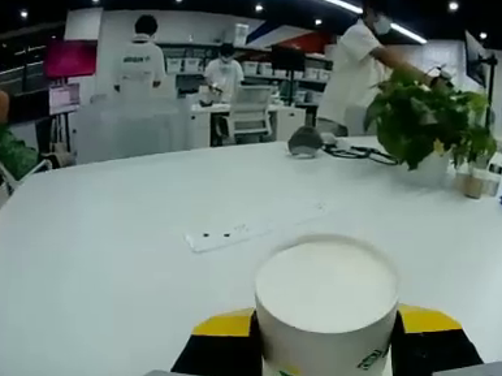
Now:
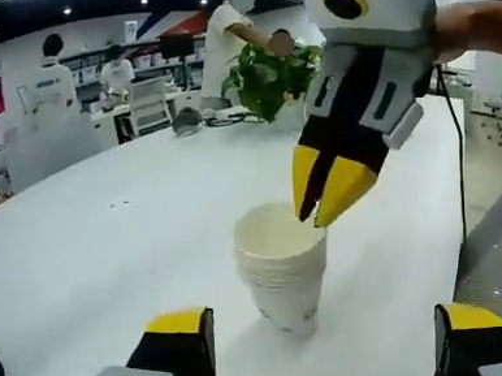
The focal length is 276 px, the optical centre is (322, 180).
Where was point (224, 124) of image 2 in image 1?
[346, 156]
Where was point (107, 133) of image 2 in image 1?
[201, 127]
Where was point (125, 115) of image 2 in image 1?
[223, 114]
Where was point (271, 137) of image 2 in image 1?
[408, 187]
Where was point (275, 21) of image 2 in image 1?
hidden
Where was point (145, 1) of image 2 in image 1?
[259, 8]
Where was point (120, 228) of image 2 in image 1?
[216, 275]
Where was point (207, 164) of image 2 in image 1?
[339, 206]
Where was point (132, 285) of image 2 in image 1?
out of view
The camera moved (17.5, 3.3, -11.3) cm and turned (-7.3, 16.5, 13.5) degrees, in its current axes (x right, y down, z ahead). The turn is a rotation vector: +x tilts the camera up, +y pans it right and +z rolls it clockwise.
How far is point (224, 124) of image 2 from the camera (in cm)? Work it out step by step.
Match in image 1: (346, 156)
Lens distortion: too large to triangulate
Depth by eye ≈ 106.1 cm
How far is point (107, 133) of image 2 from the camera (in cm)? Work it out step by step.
Match in image 1: (201, 127)
Lens distortion: too large to triangulate
Depth by eye ≈ 207.7 cm
